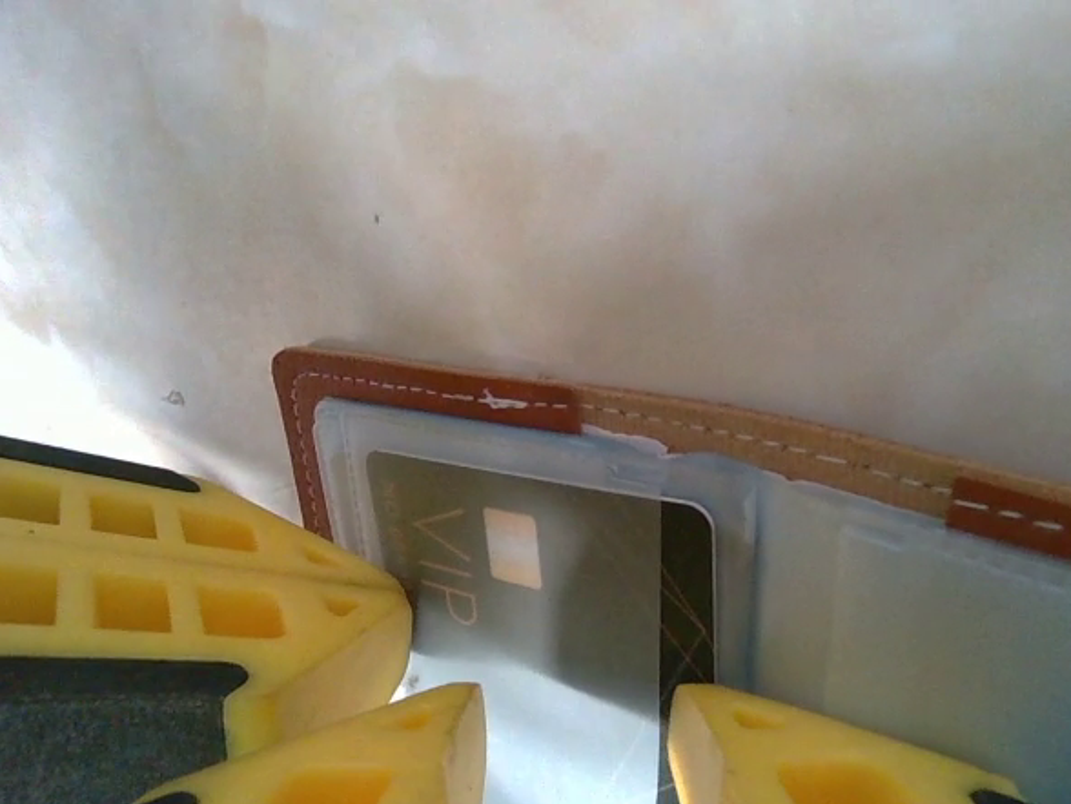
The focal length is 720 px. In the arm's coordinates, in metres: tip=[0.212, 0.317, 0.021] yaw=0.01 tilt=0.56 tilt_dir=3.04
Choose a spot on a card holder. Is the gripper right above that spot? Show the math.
Card holder: at (427, 383)
Going straight down, the gripper lands at: (608, 690)
Gap right in the image ≈ -0.030 m
Gap up in the image ≈ 0.038 m
Image right, in the arm's axes = (cos(yaw), sin(yaw)) = (cos(0.01), sin(0.01)) = (1.000, 0.010)
Image up, in the arm's axes = (-sin(yaw), cos(yaw)) = (-0.010, 1.000)
Move = gap right × image right + gap up × image up = -0.030 × (1.000, 0.010) + 0.038 × (-0.010, 1.000) = (-0.030, 0.038) m
Goal = tip + move = (0.212, 0.317) + (-0.030, 0.038) = (0.182, 0.355) m
Distance to move = √((-0.030)² + 0.038²) = 0.048 m
Lined up (within 0.02 m)? 0.048 ≥ 0.02, so no
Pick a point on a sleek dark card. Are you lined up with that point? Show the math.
Sleek dark card: at (547, 584)
Going straight down, the gripper lands at: (608, 690)
Gap right in the image ≈ -0.009 m
Gap up in the image ≈ 0.014 m
Image right, in the arm's axes = (cos(yaw), sin(yaw)) = (cos(0.01), sin(0.01)) = (1.000, 0.010)
Image up, in the arm's axes = (-sin(yaw), cos(yaw)) = (-0.010, 1.000)
Move = gap right × image right + gap up × image up = -0.009 × (1.000, 0.010) + 0.014 × (-0.010, 1.000) = (-0.009, 0.014) m
Goal = tip + move = (0.212, 0.317) + (-0.009, 0.014) = (0.203, 0.331) m
Distance to move = √((-0.009)² + 0.014²) = 0.017 m
Lined up (within 0.02 m)? 0.017 < 0.02, so yes
